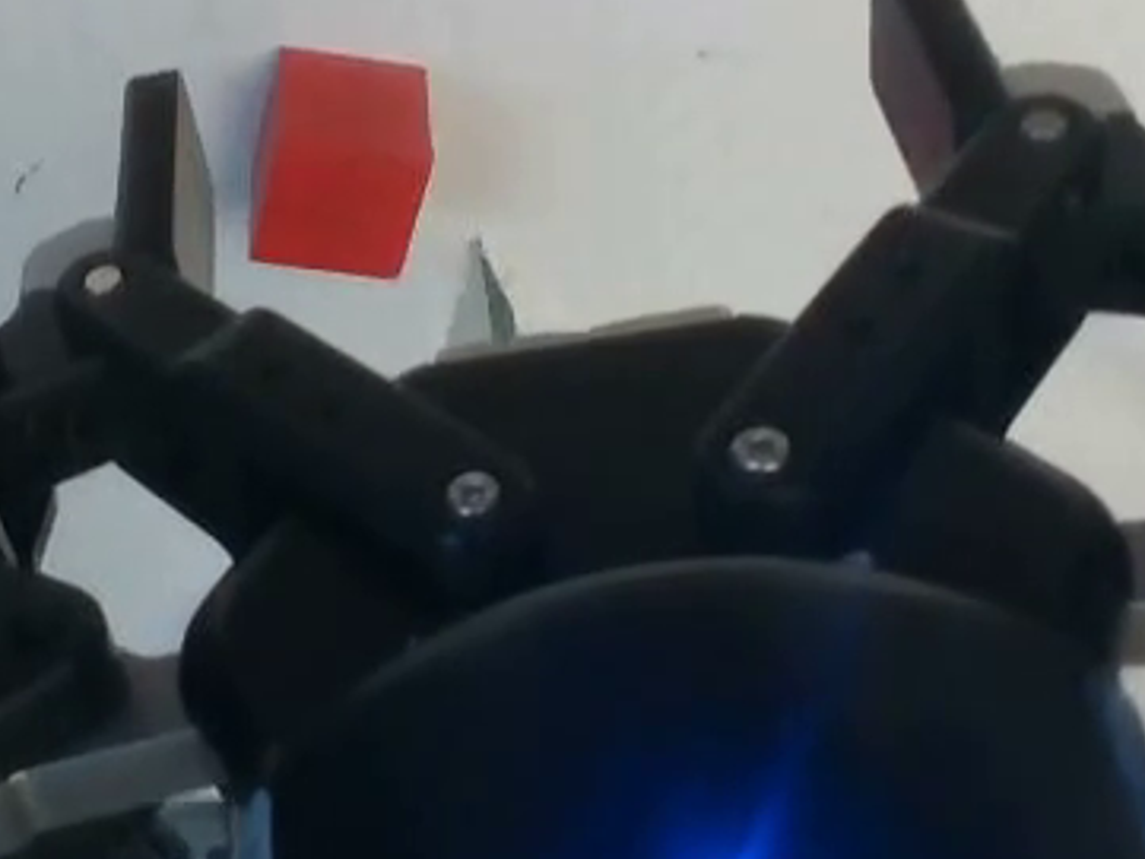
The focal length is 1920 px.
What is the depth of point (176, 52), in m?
0.613
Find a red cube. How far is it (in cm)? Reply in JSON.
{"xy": [340, 163], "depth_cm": 57.6}
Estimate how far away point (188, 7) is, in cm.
60.1
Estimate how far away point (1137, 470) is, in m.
0.740
